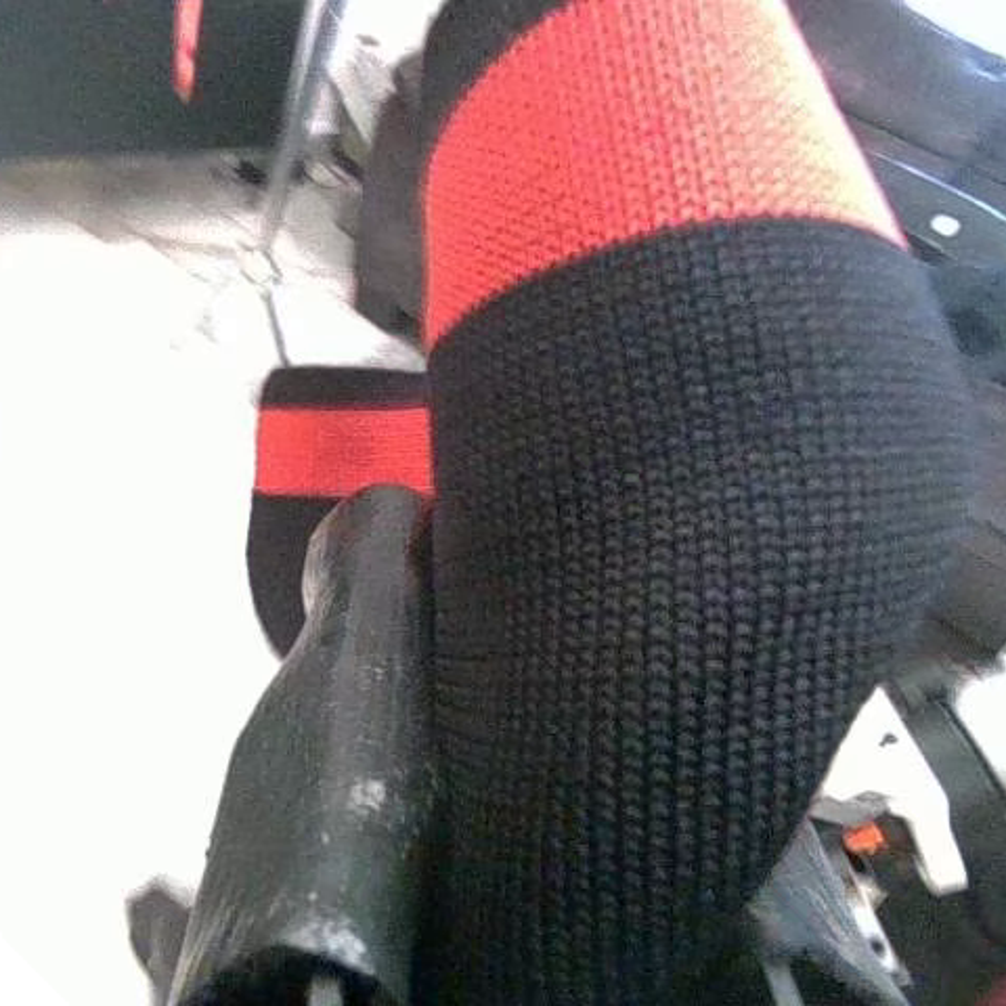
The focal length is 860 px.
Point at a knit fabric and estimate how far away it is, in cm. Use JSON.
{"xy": [701, 413], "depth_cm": 5.5}
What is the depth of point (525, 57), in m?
0.063
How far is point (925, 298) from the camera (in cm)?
6.4
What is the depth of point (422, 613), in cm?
6.9
